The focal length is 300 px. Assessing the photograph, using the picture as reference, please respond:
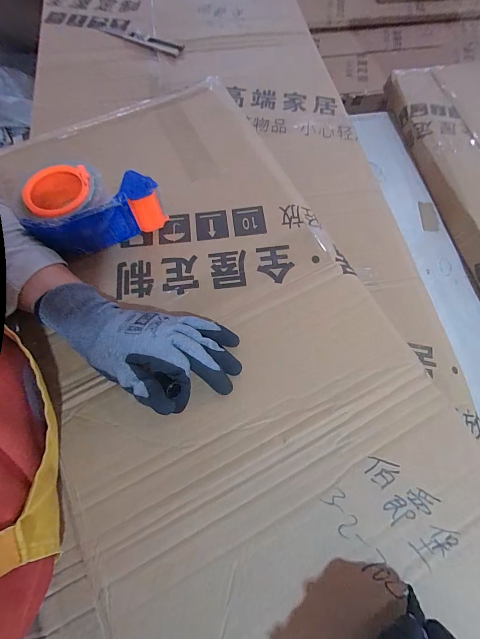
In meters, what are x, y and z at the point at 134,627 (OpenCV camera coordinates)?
(-0.089, 0.261, 0.252)

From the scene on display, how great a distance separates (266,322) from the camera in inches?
13.35

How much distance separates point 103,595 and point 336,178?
0.60 metres

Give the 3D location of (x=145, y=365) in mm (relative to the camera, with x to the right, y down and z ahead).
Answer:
(-87, 43, 275)

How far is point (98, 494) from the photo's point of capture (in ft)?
0.94

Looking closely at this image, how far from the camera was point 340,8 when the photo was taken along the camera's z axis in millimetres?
1622

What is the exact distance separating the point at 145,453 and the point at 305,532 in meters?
0.17

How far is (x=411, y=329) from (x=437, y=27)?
90.05 inches

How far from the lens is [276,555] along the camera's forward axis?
26.7 cm

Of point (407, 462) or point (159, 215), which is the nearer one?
point (407, 462)

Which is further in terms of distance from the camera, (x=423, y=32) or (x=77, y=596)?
(x=423, y=32)

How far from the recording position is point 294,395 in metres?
0.32

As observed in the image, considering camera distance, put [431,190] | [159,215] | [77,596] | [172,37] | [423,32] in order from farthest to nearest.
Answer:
[423,32]
[431,190]
[172,37]
[159,215]
[77,596]

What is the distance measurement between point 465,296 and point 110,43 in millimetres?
928

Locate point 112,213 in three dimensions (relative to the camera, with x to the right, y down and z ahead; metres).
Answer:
(-0.143, -0.119, 0.333)

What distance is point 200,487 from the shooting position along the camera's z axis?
0.938ft

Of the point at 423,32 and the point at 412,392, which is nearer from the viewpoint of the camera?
the point at 412,392

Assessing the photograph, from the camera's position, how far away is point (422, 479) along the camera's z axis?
0.29 meters

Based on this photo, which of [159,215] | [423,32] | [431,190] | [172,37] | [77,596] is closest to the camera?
[77,596]

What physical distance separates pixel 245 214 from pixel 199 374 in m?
0.22

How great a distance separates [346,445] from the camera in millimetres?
297

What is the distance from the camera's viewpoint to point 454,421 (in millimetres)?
309

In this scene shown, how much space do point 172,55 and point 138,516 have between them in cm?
77.7
